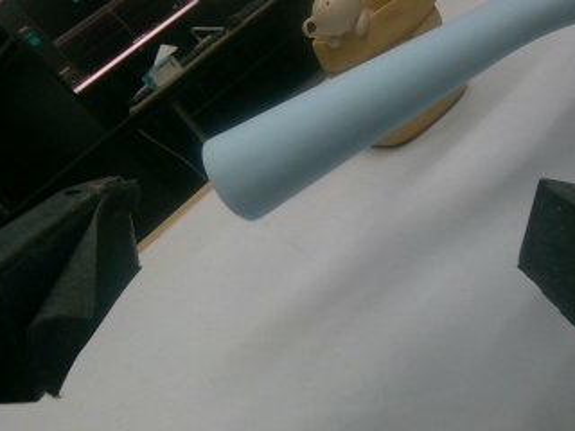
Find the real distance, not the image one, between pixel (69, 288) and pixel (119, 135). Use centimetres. 106.9 centimetres
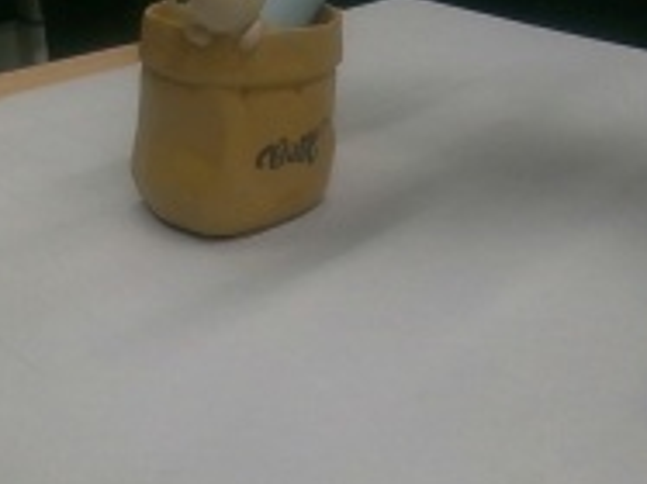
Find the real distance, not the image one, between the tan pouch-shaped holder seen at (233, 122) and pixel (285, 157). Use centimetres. 2.7 centimetres
